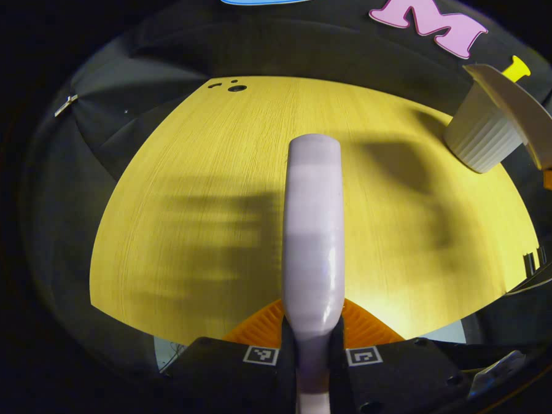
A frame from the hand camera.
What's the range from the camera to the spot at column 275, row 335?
Roughly 8.6 cm.
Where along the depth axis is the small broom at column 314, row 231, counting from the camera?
Roughly 10.9 cm.
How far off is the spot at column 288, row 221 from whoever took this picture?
Roughly 11.5 cm.
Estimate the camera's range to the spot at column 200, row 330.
Roughly 16.2 cm.
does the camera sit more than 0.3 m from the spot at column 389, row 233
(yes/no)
No.
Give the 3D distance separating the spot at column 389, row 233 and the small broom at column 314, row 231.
Roughly 16.7 cm.
